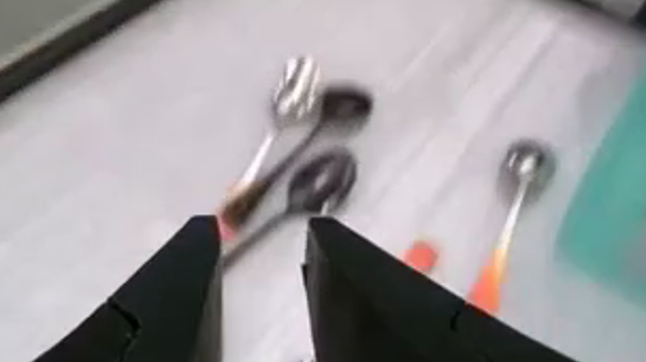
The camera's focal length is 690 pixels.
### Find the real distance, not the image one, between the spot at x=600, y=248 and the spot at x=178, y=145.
28.8 centimetres.

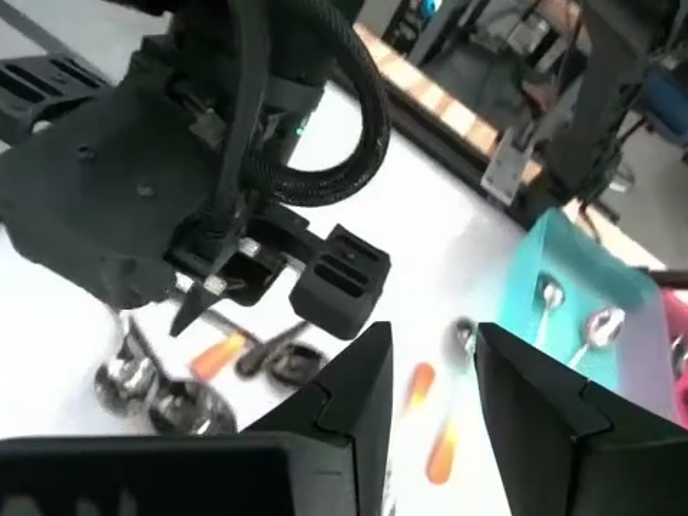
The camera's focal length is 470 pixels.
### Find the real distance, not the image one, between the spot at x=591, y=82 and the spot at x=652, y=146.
396.3 centimetres.

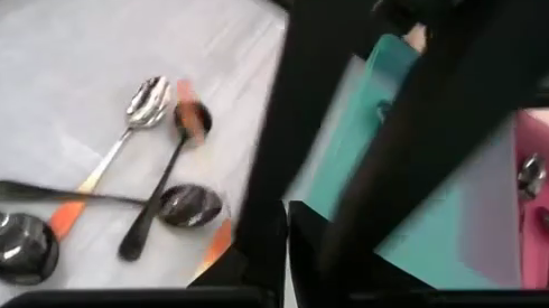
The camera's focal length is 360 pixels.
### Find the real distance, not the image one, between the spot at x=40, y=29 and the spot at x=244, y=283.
38.5 centimetres.

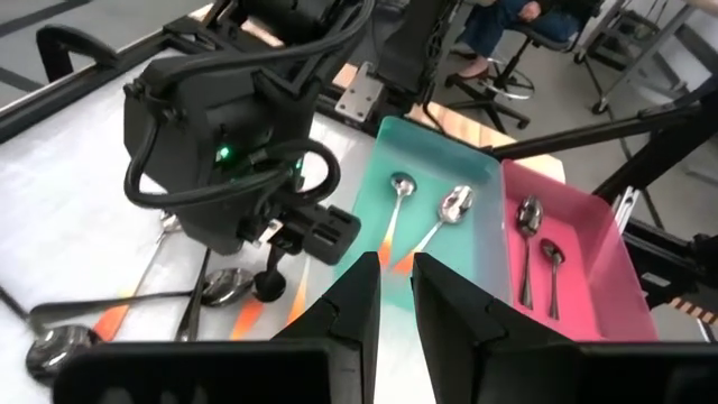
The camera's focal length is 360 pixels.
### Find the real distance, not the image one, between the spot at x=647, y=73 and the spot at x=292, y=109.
421.3 centimetres.

